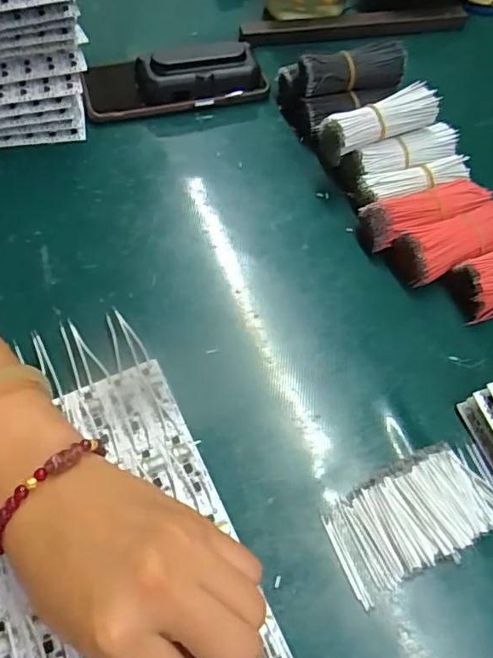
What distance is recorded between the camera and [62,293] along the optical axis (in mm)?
361

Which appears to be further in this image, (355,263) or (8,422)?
(355,263)

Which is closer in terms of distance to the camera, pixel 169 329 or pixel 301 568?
pixel 301 568

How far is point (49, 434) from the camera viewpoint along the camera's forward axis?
25.9 centimetres

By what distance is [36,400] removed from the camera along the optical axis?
267mm

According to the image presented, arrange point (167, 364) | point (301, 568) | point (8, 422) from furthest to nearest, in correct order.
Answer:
point (167, 364) > point (301, 568) > point (8, 422)

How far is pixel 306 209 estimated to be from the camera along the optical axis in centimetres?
41.3

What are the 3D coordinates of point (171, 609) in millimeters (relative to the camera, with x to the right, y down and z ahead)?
(-28, 102, 205)

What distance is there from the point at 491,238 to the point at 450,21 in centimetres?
29.3

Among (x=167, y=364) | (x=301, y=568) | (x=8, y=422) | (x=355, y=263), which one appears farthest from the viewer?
(x=355, y=263)

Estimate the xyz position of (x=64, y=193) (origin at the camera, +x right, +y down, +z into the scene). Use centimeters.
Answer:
(-14.3, -10.6, 41.0)

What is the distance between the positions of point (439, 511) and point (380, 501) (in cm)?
3.0

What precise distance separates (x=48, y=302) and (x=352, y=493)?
225 mm

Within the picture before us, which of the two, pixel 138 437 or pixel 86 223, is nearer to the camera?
pixel 138 437

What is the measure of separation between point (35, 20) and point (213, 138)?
0.539 feet

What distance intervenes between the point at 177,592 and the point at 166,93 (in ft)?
1.293

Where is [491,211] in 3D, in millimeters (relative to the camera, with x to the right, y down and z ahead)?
(173, -83, 377)

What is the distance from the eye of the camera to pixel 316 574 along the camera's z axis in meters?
0.286

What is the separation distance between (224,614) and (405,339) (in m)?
0.210

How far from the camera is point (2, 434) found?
0.250 m

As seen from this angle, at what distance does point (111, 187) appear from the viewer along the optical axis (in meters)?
0.414

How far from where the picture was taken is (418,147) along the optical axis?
0.415 m

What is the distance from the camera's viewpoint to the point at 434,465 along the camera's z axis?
1.003 feet
